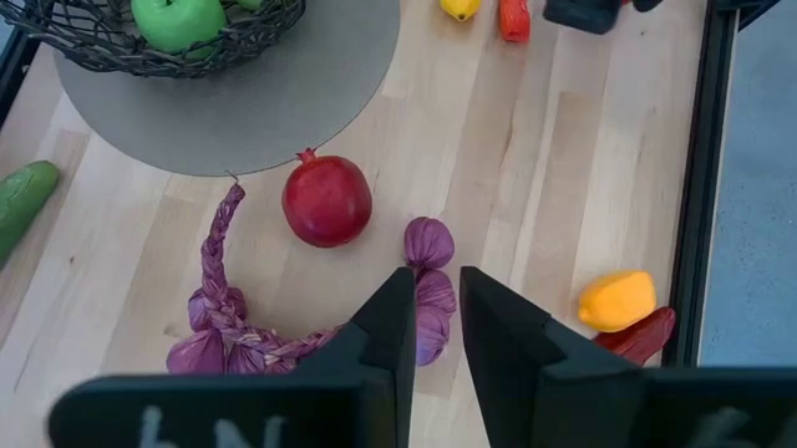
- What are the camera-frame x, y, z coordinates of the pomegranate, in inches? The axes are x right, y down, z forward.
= (-2.4, -0.6, 13.2)
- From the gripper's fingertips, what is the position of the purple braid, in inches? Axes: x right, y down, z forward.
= (-6.0, 2.4, 8.9)
